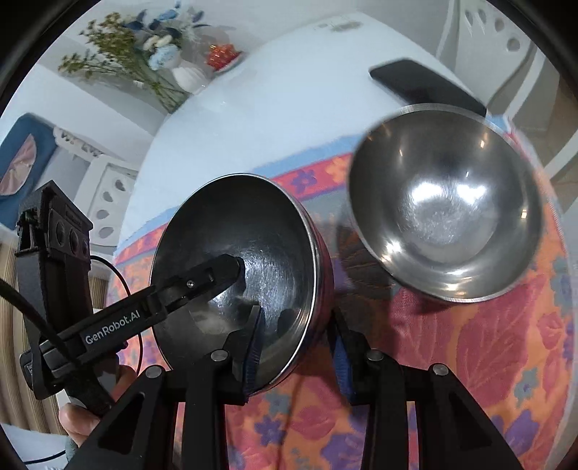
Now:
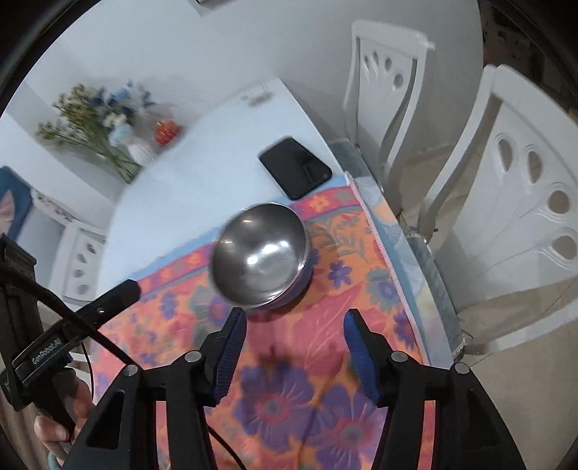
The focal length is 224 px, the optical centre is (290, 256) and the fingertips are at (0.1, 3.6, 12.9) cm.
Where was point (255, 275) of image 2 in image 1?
[411, 223]
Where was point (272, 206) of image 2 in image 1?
[453, 116]
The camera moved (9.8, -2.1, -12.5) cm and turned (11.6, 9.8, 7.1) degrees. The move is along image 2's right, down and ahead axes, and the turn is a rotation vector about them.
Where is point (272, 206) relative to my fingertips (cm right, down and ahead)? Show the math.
Same point in image 1: (453, 116)
Lens distortion: too large to triangulate
Depth by eye ~ 24.0 cm
Right of the camera ~ -2.0 cm
Down from the camera ~ -5.5 cm
From the fingertips = (right, down, depth) - fingertips = (-2.0, -5.5, 24.0) - (0.1, 3.6, 12.9) = (-2.1, -9.1, 11.1) cm
Between the fingers? no
